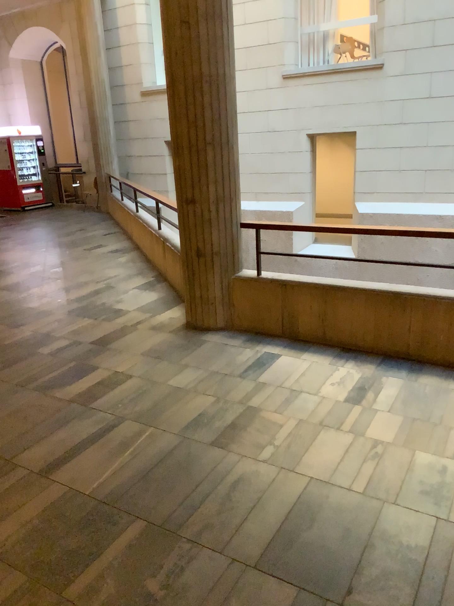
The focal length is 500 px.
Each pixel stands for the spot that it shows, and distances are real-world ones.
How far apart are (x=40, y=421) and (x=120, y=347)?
110cm

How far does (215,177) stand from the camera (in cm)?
399

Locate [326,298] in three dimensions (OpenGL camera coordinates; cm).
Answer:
(77, -1, -385)

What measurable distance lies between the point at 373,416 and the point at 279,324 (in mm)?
1346

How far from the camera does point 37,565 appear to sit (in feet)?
6.56

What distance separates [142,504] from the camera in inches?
90.8

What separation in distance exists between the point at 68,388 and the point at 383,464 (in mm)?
2082

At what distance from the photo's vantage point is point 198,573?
1918 millimetres

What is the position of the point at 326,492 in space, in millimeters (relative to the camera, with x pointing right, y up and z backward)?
(463, -903, -2314)

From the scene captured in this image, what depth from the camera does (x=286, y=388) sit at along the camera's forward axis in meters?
3.30

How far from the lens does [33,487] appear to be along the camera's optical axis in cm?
245

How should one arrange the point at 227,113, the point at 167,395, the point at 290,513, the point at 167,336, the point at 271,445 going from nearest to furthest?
the point at 290,513 → the point at 271,445 → the point at 167,395 → the point at 227,113 → the point at 167,336

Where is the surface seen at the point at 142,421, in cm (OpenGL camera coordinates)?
(-50, -74, -299)

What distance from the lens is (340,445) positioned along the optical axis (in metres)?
2.65

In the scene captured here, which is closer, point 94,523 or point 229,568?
point 229,568

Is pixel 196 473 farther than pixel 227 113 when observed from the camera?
No

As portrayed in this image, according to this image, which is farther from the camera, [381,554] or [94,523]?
[94,523]

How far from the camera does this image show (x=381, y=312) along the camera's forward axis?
12.0 ft

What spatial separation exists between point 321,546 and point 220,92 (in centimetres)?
316

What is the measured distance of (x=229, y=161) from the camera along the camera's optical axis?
159 inches

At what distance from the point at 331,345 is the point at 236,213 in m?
1.33

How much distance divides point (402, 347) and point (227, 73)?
243 centimetres

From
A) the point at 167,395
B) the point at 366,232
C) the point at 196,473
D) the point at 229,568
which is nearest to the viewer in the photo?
the point at 229,568
